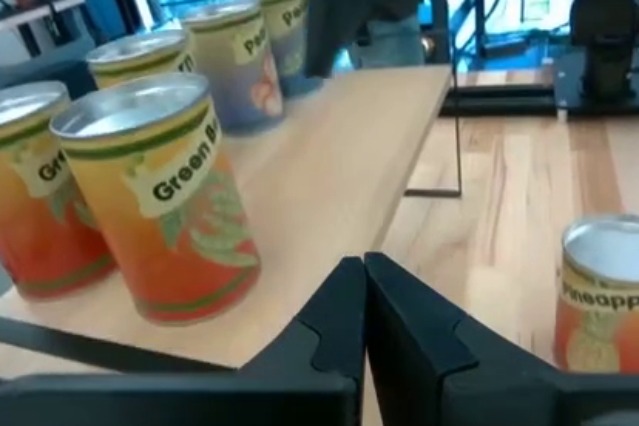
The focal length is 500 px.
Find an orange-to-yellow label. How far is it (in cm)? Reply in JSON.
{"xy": [615, 321], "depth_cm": 29.1}
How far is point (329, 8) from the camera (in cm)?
21.4
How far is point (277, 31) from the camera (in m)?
0.43
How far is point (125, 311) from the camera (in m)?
0.25
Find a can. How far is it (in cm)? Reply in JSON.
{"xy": [139, 135], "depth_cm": 18.7}
